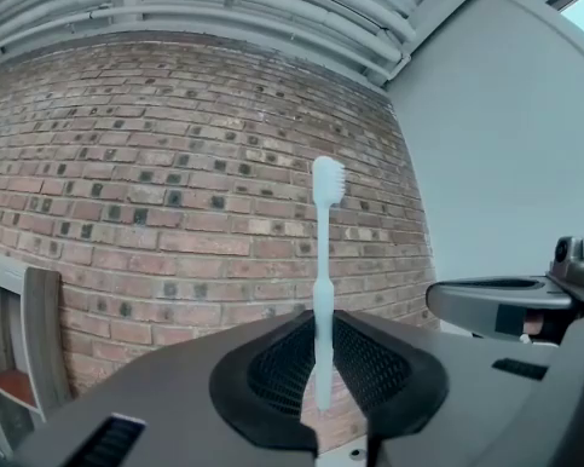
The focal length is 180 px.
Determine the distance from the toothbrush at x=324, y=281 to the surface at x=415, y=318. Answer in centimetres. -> 77.3
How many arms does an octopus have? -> Eight arms
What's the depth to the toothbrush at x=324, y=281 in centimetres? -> 11.2
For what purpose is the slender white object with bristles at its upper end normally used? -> It is normally used for cleaning teeth.
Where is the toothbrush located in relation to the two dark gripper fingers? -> Between the two gripper fingers
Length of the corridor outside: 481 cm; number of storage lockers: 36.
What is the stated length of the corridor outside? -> 481 cm
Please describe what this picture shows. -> A gripper with dark fingers holds a white toothbrush upright in front of a brick wall, with a plain pale wall to the right and white pipes overhead.
